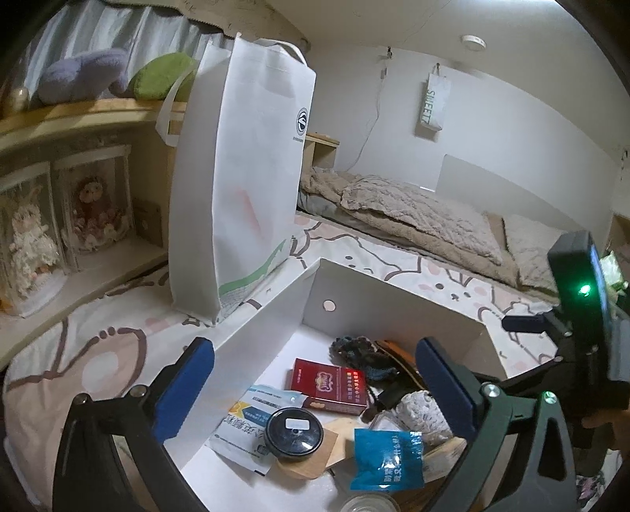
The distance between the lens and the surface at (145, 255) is 14.7 inches.
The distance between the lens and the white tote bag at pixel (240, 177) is 10.4 inches.
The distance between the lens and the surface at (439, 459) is 5.2 inches.
